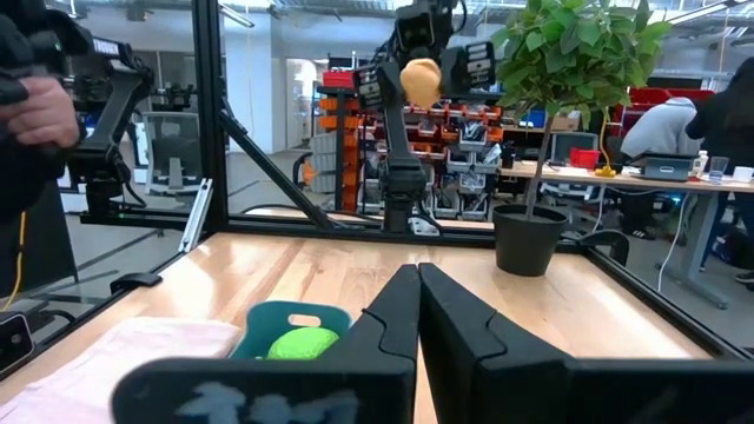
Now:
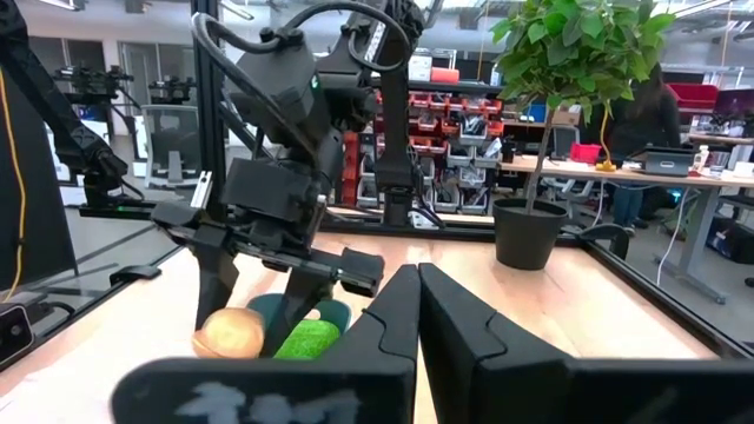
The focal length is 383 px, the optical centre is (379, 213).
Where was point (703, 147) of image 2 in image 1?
[702, 152]
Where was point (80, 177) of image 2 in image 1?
[82, 184]
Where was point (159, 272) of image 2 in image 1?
[160, 280]
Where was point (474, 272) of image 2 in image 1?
[474, 278]
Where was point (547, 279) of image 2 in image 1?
[547, 286]
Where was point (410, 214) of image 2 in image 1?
[410, 221]
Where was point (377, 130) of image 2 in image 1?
[377, 136]
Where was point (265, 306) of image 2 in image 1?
[266, 314]
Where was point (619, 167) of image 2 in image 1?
[618, 173]
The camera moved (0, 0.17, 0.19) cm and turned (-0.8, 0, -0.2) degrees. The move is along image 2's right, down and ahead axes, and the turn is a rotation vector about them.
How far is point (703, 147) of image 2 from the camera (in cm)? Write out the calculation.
In image 1: (702, 152)
Lens distortion: small
With the camera's turn undone = (702, 152) rotated by (0.8, 0, 0.2) degrees = (703, 148)
Shift in y = 148 - 147 = 1 px, too small to triangulate
Depth by eye ≈ 236.7 cm
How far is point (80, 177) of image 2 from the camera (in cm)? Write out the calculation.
In image 1: (82, 184)
Lens distortion: small
With the camera's turn undone = (82, 184) rotated by (0.8, 0, 0.2) degrees = (82, 178)
Shift in x = 82 - 80 = 2 px, too small to triangulate
Depth by eye ≈ 73.0 cm
